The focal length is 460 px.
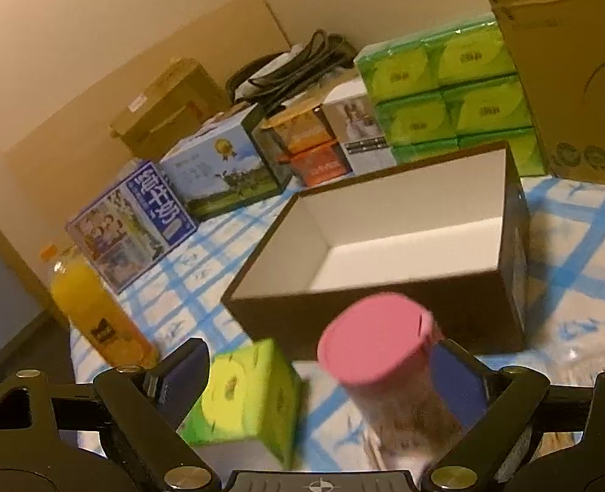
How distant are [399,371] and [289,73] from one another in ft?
4.830

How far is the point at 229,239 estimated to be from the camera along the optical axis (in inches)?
40.01

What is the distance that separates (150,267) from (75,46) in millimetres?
1148

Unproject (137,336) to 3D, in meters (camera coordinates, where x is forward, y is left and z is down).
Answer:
(0.729, 0.281, 0.153)

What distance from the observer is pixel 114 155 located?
1.725 m

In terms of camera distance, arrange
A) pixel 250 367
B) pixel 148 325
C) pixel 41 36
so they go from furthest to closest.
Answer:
pixel 41 36, pixel 148 325, pixel 250 367

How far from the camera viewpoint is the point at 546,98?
0.526 metres

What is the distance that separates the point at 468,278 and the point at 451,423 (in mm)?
133

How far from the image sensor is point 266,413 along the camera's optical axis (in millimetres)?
437

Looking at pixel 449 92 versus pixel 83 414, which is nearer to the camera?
pixel 83 414

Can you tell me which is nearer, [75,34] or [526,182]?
[526,182]

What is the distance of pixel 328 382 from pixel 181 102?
1.401 m

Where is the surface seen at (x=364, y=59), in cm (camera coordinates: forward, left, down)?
(69.7, -10.0, -30.5)

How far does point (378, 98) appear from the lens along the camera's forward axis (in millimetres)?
728

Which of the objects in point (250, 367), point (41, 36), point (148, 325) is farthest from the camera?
point (41, 36)

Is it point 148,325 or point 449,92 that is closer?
point 449,92

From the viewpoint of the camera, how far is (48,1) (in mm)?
1489

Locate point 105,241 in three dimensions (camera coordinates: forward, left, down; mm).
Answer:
(1054, 489, -10)

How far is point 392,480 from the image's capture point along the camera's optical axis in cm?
6.2

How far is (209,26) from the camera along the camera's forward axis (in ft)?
5.918

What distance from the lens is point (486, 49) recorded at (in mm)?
564

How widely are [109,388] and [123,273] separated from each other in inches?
42.44

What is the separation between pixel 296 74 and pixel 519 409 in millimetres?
1607
